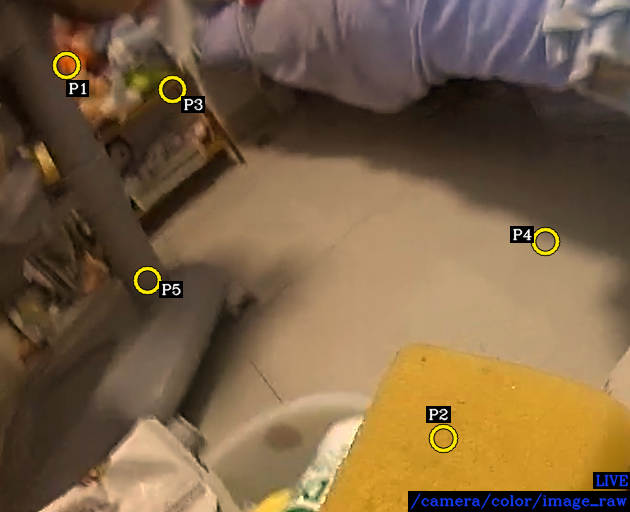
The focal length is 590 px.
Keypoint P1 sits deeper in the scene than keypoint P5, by 48 centimetres.
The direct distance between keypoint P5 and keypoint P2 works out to 90 centimetres.
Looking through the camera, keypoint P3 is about 166 centimetres away.
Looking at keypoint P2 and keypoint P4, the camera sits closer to keypoint P2.
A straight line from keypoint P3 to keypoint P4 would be 127 centimetres long.
